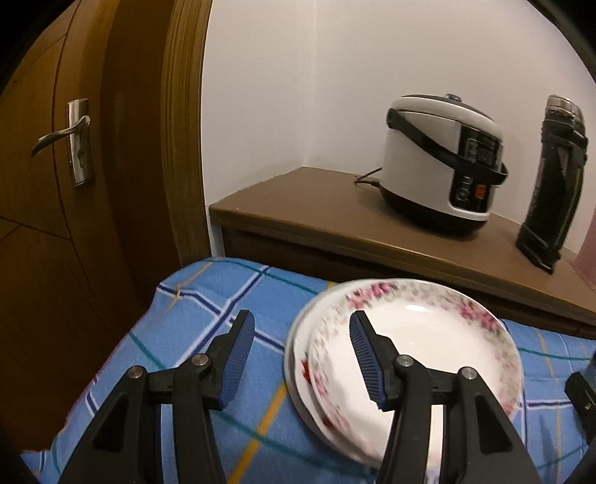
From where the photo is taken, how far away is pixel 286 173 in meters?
0.543

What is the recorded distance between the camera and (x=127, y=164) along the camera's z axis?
244 mm

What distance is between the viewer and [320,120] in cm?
55.8

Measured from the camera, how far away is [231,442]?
0.108 m

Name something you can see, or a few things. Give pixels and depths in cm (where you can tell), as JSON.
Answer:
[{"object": "plain white plate", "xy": [298, 357], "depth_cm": 14.2}, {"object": "floral-rimmed plate", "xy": [428, 335], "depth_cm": 18.3}, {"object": "blue checked cloth", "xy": [209, 298], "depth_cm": 21.5}, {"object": "metal handle", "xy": [70, 137]}]

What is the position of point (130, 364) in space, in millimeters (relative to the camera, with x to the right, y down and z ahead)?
(-143, 91, 138)

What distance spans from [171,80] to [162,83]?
11mm

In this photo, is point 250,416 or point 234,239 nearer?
point 250,416

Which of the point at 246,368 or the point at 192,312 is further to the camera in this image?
the point at 192,312

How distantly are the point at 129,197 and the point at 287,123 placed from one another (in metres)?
0.372

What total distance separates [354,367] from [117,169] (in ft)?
1.374

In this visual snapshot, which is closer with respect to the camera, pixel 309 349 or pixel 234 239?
pixel 309 349

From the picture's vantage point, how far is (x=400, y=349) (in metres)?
0.178

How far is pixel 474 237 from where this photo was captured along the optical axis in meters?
0.303

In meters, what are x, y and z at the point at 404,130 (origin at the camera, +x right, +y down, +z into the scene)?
(0.144, -0.174, 0.258)

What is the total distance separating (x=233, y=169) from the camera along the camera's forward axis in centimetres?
35.5

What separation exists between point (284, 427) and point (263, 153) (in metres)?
0.446

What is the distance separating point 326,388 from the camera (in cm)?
12.9
